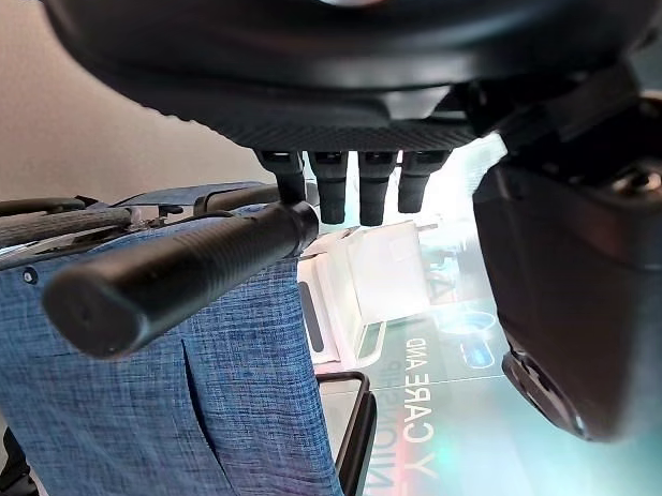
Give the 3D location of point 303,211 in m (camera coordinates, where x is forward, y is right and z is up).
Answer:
(0.136, -0.011, 0.015)

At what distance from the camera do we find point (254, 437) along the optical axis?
0.850 ft

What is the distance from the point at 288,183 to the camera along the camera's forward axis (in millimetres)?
125

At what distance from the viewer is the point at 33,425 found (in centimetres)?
32.7

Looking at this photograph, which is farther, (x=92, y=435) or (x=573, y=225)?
(x=92, y=435)

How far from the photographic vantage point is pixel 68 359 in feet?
0.99

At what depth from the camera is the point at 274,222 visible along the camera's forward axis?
121mm

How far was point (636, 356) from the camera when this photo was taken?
0.195 ft

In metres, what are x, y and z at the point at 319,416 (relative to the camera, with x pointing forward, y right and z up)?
(0.244, -0.009, -0.127)

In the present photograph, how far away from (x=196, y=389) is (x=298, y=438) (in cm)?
9.1

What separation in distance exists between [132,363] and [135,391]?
0.079 feet

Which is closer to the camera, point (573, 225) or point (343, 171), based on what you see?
point (573, 225)

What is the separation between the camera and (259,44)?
48 millimetres

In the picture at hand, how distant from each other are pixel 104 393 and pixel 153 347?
0.238 feet

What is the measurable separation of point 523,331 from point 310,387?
0.19m

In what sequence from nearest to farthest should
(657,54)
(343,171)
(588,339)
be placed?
(657,54) < (588,339) < (343,171)

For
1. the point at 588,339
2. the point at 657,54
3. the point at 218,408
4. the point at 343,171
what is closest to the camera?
the point at 657,54

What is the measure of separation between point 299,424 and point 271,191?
18.3cm

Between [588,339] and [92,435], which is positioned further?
[92,435]

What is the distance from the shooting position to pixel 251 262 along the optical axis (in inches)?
4.13

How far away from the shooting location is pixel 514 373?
3.58 inches

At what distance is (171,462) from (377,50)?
34.9 cm

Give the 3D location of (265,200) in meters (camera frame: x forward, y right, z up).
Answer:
(0.266, -0.052, 0.038)
